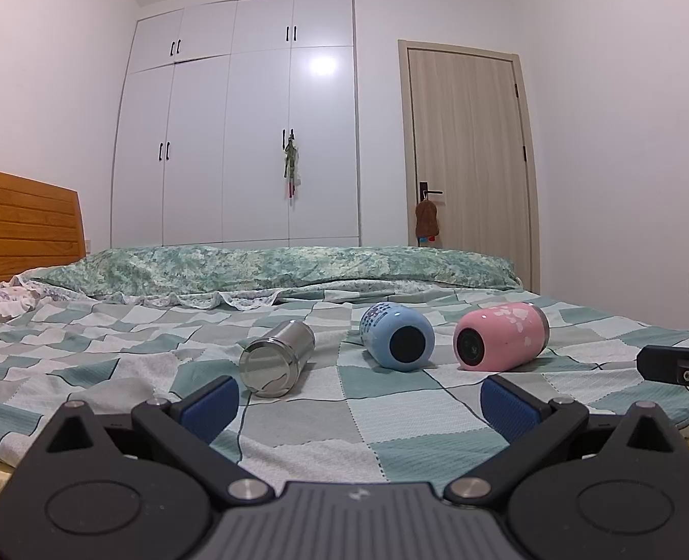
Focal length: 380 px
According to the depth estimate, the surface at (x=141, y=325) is 76.3 centimeters from the camera.
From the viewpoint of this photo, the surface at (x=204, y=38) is 220.5 centimeters away.
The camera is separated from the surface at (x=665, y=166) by 118.4 centimeters.
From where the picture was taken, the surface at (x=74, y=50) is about 153.4 centimeters away.
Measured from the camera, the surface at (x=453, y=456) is 22.5 centimeters away.
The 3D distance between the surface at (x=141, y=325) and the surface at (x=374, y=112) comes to 202.6 centimeters.
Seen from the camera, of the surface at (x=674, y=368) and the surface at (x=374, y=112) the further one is the surface at (x=374, y=112).
